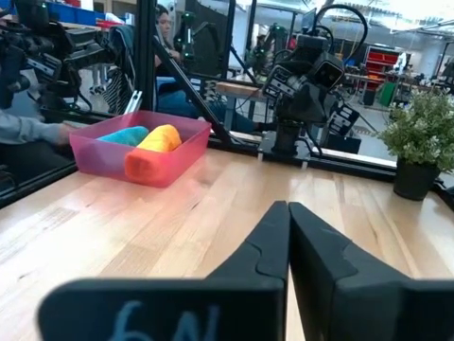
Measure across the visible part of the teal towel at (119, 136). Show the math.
Actual size ≈ 8.6 cm
Edge pixels: (101, 136), (145, 136)
Apparent size = 145 - 101 = 44 px
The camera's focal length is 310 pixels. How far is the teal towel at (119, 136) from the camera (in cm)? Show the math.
Distance from the camera = focal length * actual size / apparent size = 310 * 8.6 / 44 = 60.6 cm
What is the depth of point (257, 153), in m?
0.762
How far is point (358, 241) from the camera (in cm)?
47.9
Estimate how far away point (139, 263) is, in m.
0.355
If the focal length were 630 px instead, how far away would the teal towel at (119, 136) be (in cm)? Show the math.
Distance from the camera = focal length * actual size / apparent size = 630 * 8.6 / 44 = 123.1 cm
